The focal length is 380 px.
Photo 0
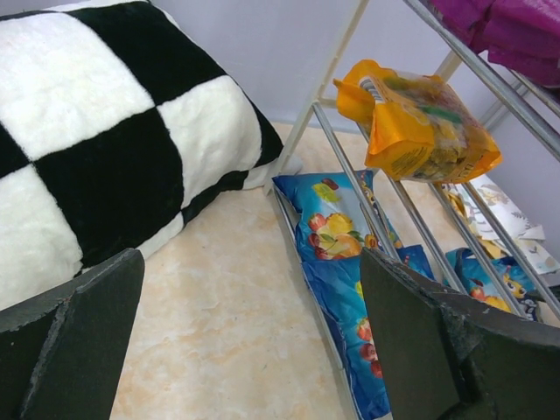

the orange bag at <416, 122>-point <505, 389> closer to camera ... Point <505, 389>.
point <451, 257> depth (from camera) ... 61.5 cm.
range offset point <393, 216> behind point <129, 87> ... 31.2 cm.
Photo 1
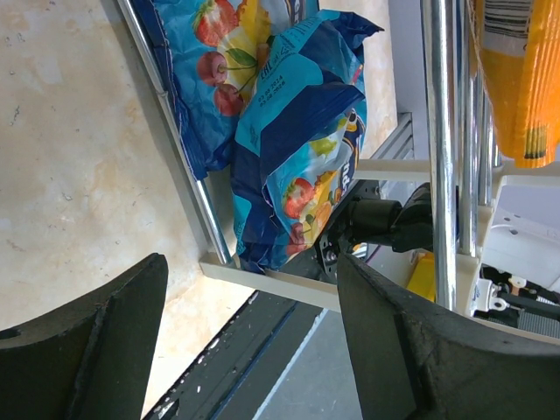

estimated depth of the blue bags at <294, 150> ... 20.1 cm.
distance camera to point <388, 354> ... 9.4 cm.
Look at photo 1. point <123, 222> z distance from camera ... 25.0 cm.
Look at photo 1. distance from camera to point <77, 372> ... 6.9 cm.
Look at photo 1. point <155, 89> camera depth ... 24.0 cm.
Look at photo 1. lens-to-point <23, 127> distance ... 19.2 cm.
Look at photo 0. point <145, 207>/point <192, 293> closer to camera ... Point <145, 207>.
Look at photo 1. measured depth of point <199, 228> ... 31.1 cm.
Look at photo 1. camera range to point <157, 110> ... 26.3 cm.
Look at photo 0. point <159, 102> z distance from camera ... 41.5 cm.
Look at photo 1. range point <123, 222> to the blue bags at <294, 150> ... 13.1 cm.
